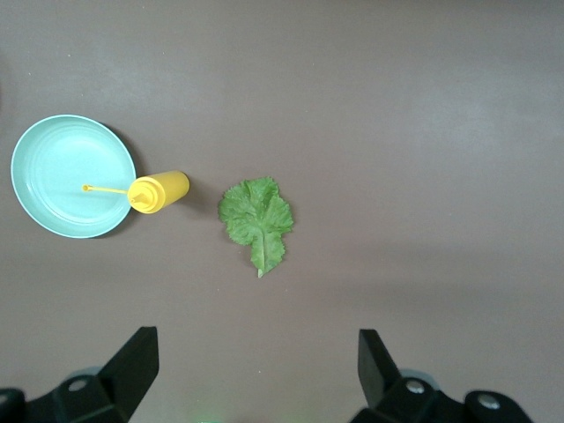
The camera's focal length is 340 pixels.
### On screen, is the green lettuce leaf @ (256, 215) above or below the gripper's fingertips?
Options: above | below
above

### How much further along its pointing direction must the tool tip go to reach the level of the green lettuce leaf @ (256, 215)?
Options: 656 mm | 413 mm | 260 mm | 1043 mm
413 mm

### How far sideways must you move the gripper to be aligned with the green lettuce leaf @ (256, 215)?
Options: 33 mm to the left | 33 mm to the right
33 mm to the left

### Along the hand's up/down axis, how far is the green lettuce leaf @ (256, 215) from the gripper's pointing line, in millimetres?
8 mm up

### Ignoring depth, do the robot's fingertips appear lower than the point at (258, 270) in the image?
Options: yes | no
yes

